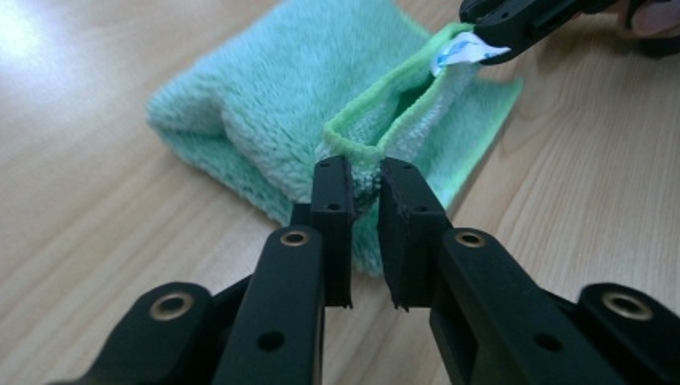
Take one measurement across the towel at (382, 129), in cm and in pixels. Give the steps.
Physical size ≈ 11.5 cm
Endpoints: (240, 35), (463, 183)
Apparent size = sqrt((463 - 240)^2 + (183 - 35)^2) = 268 px
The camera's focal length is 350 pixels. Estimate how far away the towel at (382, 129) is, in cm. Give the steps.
Depth = focal length * physical size / apparent size = 350 * 11.5 / 268 = 15.0 cm
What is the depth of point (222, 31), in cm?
20.6
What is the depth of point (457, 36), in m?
0.14
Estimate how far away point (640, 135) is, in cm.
17.4
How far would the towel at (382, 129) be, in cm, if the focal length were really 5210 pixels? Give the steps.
Depth = focal length * physical size / apparent size = 5210 * 11.5 / 268 = 223.6 cm
